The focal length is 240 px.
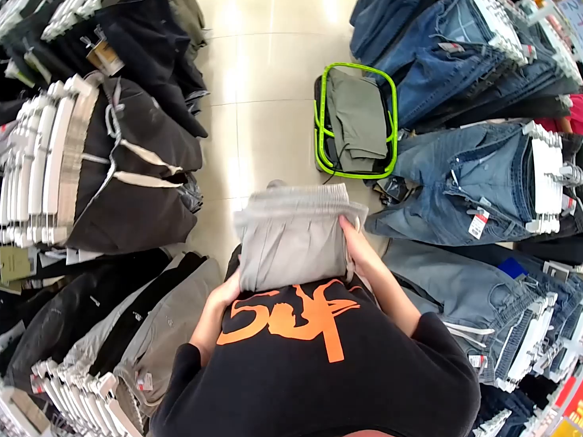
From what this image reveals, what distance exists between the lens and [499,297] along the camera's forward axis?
52.5cm

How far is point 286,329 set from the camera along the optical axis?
272 millimetres

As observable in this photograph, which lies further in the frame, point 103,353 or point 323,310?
point 103,353

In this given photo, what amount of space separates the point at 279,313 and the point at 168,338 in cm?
41.3

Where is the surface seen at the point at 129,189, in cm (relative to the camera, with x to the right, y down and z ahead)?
(-35.3, -6.7, 44.6)

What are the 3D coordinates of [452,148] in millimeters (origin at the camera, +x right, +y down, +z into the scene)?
(566, -251, 698)

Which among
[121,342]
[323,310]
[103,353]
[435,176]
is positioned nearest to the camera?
[323,310]

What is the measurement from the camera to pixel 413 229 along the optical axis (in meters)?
0.89

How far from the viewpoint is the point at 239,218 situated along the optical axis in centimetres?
35.3

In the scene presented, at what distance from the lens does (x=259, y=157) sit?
4.616ft

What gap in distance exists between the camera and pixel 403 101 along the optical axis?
36.73 inches

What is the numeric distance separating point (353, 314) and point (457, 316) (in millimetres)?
675

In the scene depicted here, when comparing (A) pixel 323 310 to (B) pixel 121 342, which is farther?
(B) pixel 121 342

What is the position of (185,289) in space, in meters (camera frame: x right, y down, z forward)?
(-0.379, 0.253, 0.789)

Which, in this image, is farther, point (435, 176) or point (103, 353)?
point (435, 176)

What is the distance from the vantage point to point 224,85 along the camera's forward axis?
1.35 meters

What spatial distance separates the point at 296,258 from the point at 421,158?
2.473ft

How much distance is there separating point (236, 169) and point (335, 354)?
129.3 cm

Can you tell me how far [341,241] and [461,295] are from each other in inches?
24.62

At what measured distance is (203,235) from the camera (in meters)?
1.38

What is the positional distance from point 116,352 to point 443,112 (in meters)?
1.42

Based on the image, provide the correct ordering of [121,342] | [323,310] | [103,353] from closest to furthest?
[323,310]
[103,353]
[121,342]

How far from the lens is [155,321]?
0.53m
